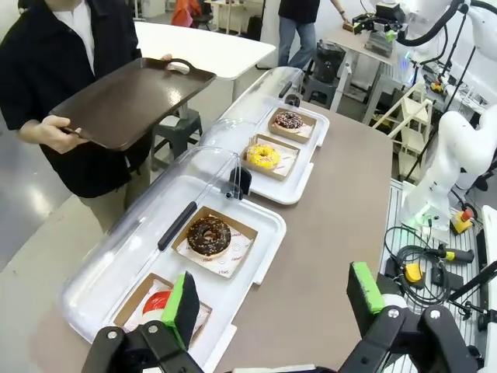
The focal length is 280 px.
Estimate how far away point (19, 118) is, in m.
0.51
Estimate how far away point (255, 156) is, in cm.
76.2
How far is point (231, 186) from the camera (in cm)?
63.4
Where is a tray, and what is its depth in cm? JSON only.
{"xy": [116, 109], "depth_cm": 60.3}
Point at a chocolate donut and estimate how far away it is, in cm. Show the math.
Pixel: (207, 245)
Edge pixels: (194, 251), (223, 222)
Size in pixels = sqrt((223 - 194)^2 + (251 - 222)^2) = 41 px
Actual size: about 8.8 cm
Depth = focal length * actual size / size in pixels = 280 * 8.8 / 41 = 60.1 cm
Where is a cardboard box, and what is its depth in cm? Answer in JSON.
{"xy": [273, 174], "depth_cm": 73.8}
